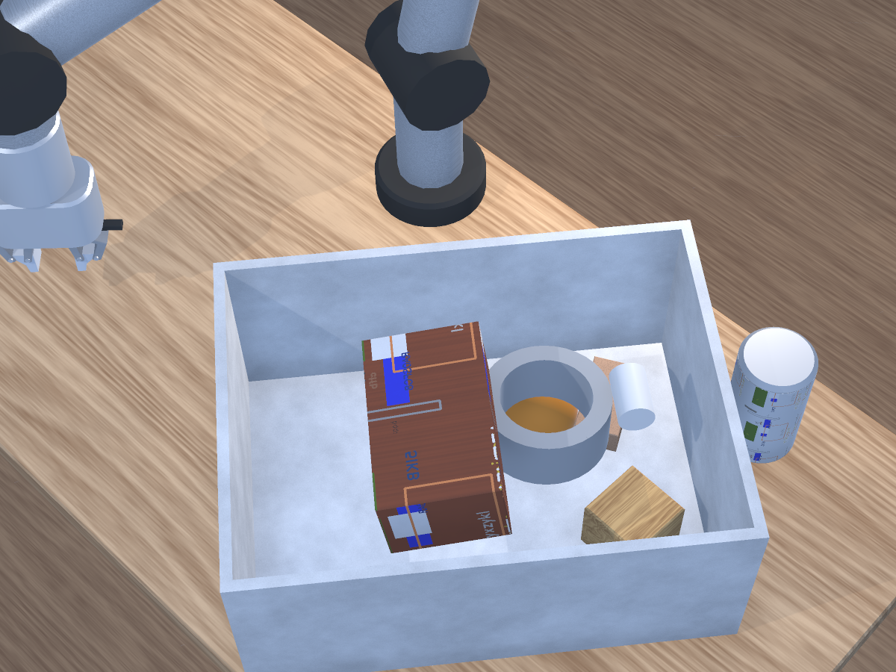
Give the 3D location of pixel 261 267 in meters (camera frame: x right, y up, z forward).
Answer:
(-0.154, 0.056, 1.275)

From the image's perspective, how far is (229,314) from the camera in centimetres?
128.4

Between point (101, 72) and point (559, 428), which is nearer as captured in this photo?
point (559, 428)

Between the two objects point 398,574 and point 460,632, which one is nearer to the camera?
point 398,574

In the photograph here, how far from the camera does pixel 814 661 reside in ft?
4.11

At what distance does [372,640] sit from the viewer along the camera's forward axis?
1.20 m

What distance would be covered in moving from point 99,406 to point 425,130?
1.272 ft

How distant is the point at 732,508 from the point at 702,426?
0.10m

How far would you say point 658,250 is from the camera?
4.306 feet

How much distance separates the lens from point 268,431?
54.32 inches

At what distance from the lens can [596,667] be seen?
4.104 feet

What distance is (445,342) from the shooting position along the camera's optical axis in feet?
3.95

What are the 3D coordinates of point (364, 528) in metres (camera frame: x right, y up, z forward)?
(-0.072, -0.165, 1.323)

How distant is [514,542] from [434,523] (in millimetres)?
184

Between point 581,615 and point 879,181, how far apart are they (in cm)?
137.2

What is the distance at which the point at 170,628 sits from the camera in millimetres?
1965

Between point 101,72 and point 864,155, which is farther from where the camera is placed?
point 864,155
